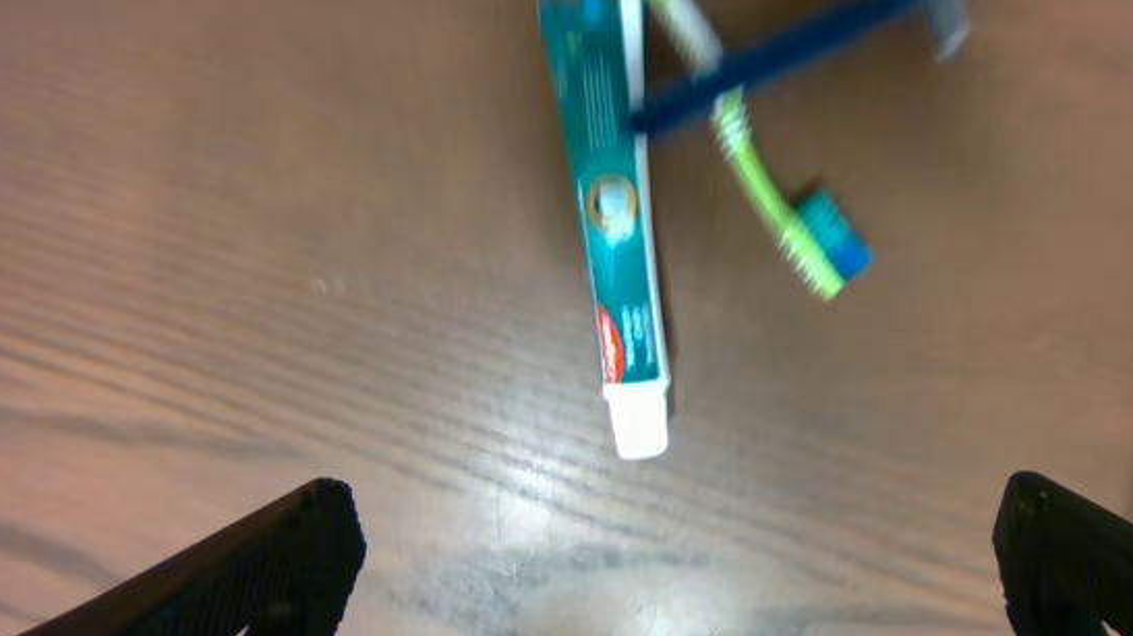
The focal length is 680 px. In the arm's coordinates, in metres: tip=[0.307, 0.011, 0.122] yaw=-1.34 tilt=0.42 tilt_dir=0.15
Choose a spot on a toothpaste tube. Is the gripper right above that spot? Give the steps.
Toothpaste tube: at (589, 15)
Where the gripper would land: (643, 368)
Offset right in the picture ≈ -0.018 m
Offset up in the picture ≈ 0.110 m
Picture right, in the arm's axes = (cos(yaw), sin(yaw)) = (cos(-1.34), sin(-1.34)) = (0.229, -0.973)
Picture up, in the arm's axes = (-sin(yaw), cos(yaw)) = (0.973, 0.229)
Move = offset right · picture right + offset up · picture up = -0.018 · (0.229, -0.973) + 0.110 · (0.973, 0.229) = (0.103, 0.043) m
Goal = tip + move = (0.307, 0.011) + (0.103, 0.043) = (0.410, 0.054) m
Distance to move = √(0.103² + 0.043²) = 0.112 m
Lined up (within 0.02 m)? 0.112 ≥ 0.02, so no
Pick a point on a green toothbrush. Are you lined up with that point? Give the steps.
Green toothbrush: at (819, 270)
Where the gripper would land: (643, 368)
Offset right in the picture ≈ 0.057 m
Offset up in the picture ≈ 0.031 m
Picture right, in the arm's axes = (cos(yaw), sin(yaw)) = (cos(-1.34), sin(-1.34)) = (0.229, -0.973)
Picture up, in the arm's axes = (-sin(yaw), cos(yaw)) = (0.973, 0.229)
Move = offset right · picture right + offset up · picture up = 0.057 · (0.229, -0.973) + 0.031 · (0.973, 0.229) = (0.043, -0.048) m
Goal = tip + move = (0.307, 0.011) + (0.043, -0.048) = (0.350, -0.037) m
Distance to move = √(0.043² + (-0.048)²) = 0.064 m
Lined up (within 0.02 m)? 0.064 ≥ 0.02, so no
